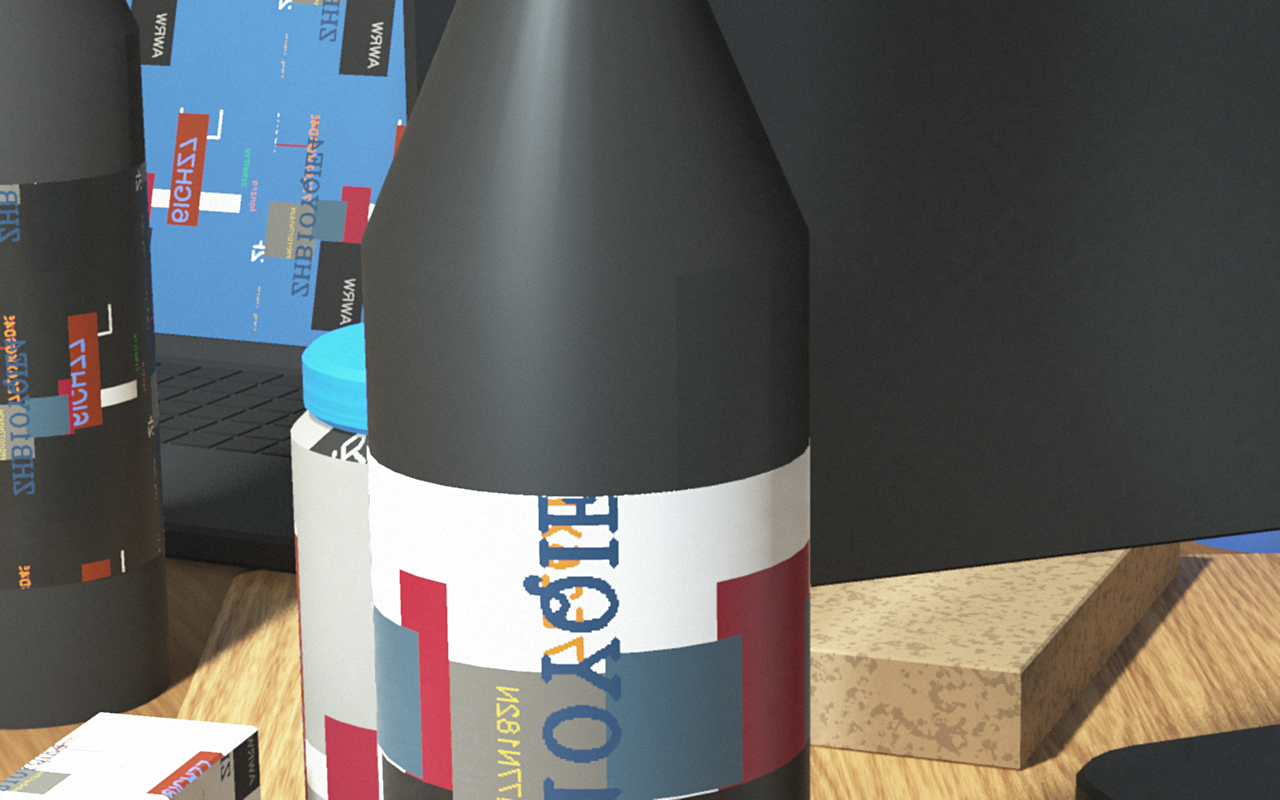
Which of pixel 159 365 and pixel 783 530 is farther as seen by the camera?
pixel 159 365

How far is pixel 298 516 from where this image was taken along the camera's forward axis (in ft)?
2.402

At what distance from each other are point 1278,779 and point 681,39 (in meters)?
0.341

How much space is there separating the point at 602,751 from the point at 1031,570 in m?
0.398

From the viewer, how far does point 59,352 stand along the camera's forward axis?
835 mm

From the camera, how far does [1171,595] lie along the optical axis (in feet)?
3.154

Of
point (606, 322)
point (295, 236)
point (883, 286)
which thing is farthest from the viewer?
point (295, 236)

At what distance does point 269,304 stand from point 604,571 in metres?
0.756

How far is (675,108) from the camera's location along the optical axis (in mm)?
503

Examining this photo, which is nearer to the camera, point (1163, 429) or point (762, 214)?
point (762, 214)

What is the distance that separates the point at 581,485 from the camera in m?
0.502

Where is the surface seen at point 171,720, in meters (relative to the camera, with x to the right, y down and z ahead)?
(-0.108, 0.074, 0.723)

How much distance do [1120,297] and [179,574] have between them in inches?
16.60

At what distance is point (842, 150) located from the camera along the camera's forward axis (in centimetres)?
63.9

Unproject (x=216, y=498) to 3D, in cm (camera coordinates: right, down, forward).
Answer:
(-14.1, 3.3, 104.3)

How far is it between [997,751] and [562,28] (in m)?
0.360

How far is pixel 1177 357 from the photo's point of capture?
2.224 feet

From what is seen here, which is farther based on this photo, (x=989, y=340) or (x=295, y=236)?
(x=295, y=236)

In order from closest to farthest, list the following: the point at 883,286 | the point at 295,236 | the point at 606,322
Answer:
the point at 606,322
the point at 883,286
the point at 295,236

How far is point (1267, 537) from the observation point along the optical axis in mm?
1006

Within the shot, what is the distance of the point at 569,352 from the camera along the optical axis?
1.630ft

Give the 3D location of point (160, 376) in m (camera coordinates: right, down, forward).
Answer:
(-0.187, -0.009, 1.222)

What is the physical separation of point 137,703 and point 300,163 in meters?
0.412
